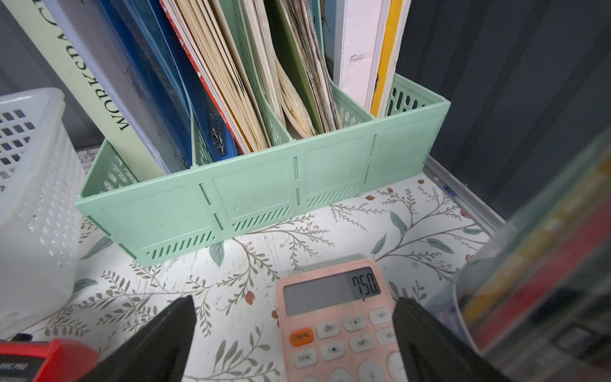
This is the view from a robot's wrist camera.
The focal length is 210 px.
Query: how far forward along the tool axis is the pink calculator located at column 333, row 317 relative to the finger tips
Result: approx. 4.4 cm
Query: Looking at the image, how far left or right of the fingertips is the pink calculator located at column 333, row 317?
Result: 2.8 cm to the right
Query: by how far is the pink calculator located at column 333, row 317 above or below the gripper axis in the wrist cam image
Result: 6.9 cm down
